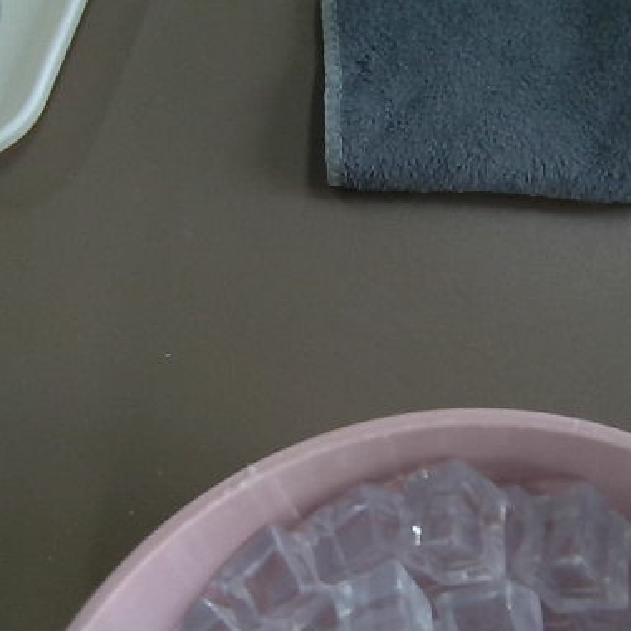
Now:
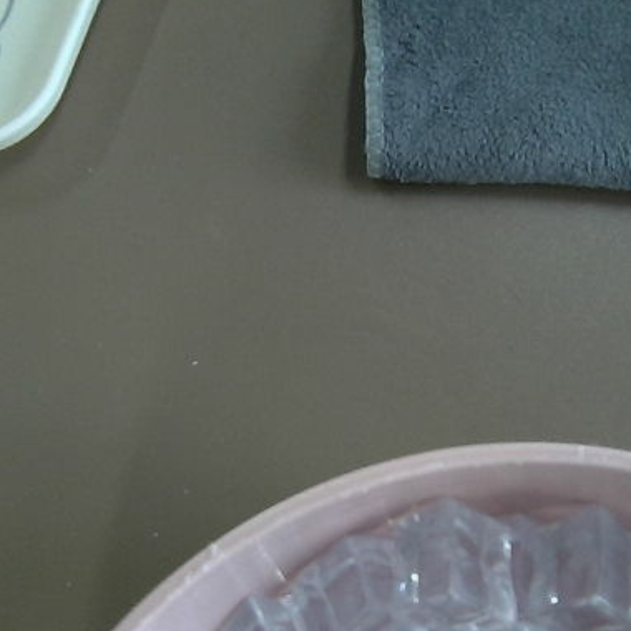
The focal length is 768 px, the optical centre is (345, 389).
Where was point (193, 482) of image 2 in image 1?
[166, 465]
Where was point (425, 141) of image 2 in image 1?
[380, 153]
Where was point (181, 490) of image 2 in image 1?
[155, 473]
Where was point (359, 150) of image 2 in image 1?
[320, 161]
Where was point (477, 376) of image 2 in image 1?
[428, 368]
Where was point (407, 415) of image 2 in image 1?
[364, 404]
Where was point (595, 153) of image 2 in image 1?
[534, 165]
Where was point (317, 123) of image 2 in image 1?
[282, 135]
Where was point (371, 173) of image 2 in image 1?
[330, 182]
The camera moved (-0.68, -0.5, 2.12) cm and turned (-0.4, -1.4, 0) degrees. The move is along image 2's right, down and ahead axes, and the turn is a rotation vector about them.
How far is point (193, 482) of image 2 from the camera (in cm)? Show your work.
Match in image 1: (166, 465)
Lens distortion: small
Corrected for the turn = (166, 465) rotated by (0.4, 1.4, 0) degrees = (186, 459)
Disparity in y = 459 - 482 = -23 px
Pixels from centre = 459 - 389 = 70 px
Depth = (focal length × move down - pixels from centre × move ahead) / disparity = (768 × (-0.5) - 70 × 2.12) / (-23) = (-384 - 148.4) / (-23) = -532.4 / (-23) = 23.1 cm
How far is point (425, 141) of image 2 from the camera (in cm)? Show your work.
Match in image 1: (380, 153)
Lens distortion: small
Corrected for the turn = (380, 153) rotated by (0.4, 1.4, 0) degrees = (399, 147)
Disparity in x = 399 - 425 = -26 px
Pixels from centre = 399 - 345 = 54 px
Depth = (focal length × move right - pixels from centre × move ahead) / disparity = (768 × (-0.68) - 54 × 2.12) / (-26) = (-522.24 - 114.48) / (-26) = -636.72 / (-26) = 24.5 cm
